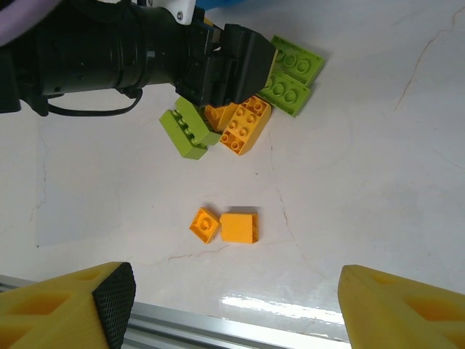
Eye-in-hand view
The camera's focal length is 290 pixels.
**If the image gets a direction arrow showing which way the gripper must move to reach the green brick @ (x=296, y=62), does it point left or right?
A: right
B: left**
A

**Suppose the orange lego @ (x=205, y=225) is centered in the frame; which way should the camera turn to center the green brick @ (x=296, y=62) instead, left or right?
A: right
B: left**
A

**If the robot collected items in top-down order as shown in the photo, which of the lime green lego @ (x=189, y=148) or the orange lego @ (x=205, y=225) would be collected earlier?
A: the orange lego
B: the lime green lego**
B

